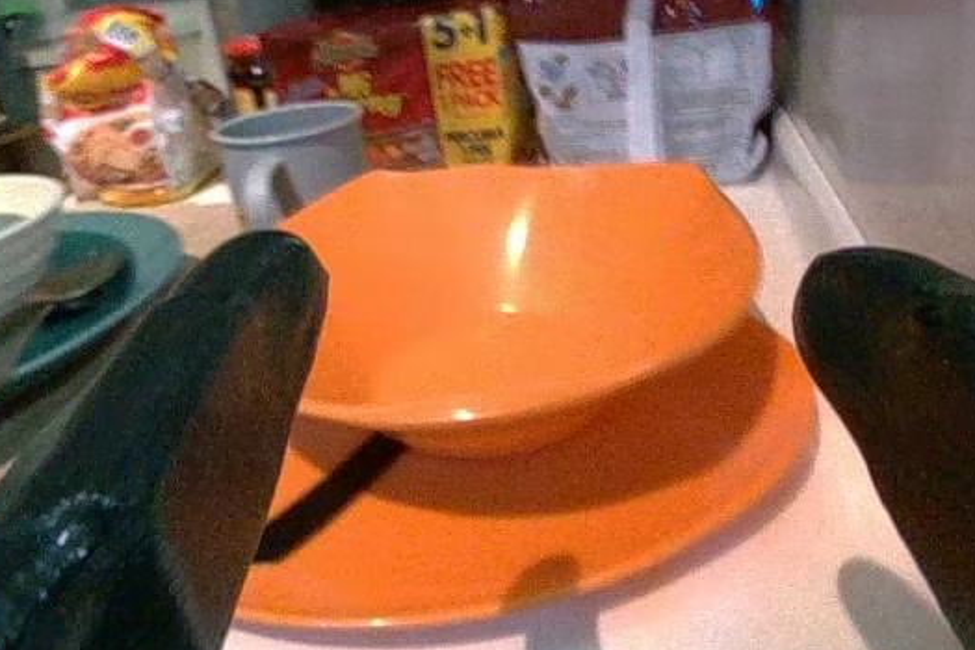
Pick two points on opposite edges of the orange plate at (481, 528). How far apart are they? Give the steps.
Physical size ≈ 16.3 cm
Edge pixels: (245, 619), (812, 401)
Size in the image = √((812 - 245)² + (619 - 401)²) = 607 px
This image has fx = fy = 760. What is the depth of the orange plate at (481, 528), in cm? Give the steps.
Distance from the camera = focal length × physical size / size in the image = 760 × 16.3 / 607 = 20.4 cm
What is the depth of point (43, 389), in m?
0.300
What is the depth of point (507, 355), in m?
0.282
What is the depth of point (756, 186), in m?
0.428
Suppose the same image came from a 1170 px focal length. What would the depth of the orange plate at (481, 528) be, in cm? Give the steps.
Distance from the camera = focal length × physical size / size in the image = 1170 × 16.3 / 607 = 31.4 cm
